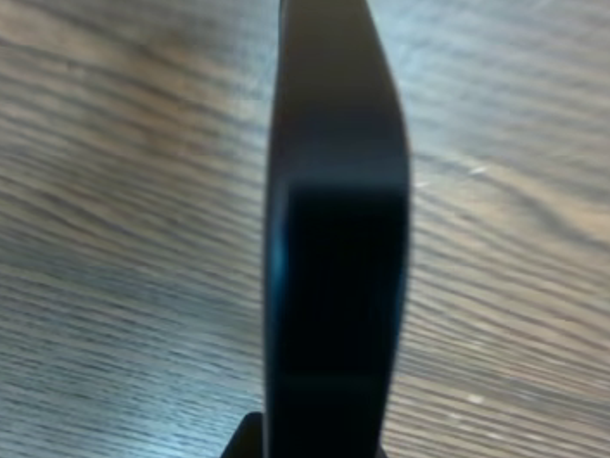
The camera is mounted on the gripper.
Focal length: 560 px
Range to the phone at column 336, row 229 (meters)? 0.046
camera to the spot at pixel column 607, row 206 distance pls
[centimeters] 20.7
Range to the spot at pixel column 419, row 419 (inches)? 8.4
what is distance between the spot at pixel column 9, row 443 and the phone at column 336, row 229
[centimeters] 19.0
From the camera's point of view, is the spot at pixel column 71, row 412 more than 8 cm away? Yes.
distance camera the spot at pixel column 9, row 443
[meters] 0.187
